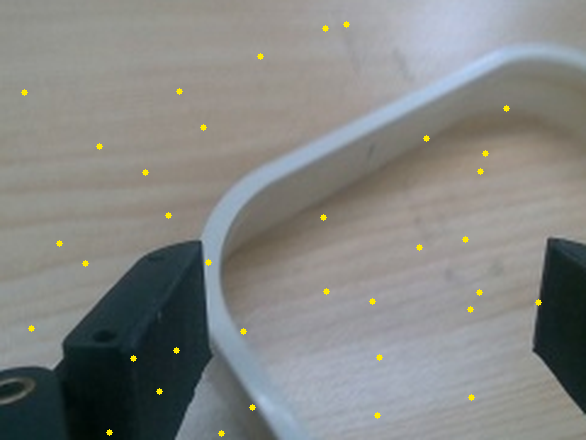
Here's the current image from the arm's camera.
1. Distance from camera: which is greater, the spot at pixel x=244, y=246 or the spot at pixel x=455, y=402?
The spot at pixel x=244, y=246
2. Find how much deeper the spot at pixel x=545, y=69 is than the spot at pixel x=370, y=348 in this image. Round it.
~0.06 m
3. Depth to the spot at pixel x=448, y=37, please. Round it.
~0.24 m
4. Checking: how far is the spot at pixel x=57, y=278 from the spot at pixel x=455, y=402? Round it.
~0.12 m
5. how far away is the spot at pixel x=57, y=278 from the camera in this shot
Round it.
~0.16 m
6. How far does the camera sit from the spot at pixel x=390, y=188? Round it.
~0.19 m
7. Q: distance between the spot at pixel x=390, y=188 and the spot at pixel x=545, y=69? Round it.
~0.09 m
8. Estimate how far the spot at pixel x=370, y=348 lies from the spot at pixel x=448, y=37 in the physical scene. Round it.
~0.16 m
